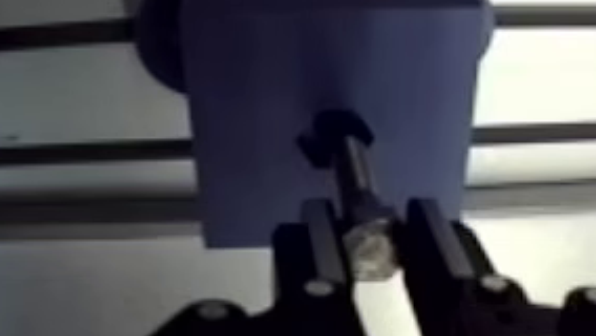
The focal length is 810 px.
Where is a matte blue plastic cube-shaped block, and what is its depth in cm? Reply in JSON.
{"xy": [334, 11], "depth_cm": 18.9}
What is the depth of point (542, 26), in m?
0.267
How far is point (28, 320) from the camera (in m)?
0.342
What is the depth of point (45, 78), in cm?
28.2
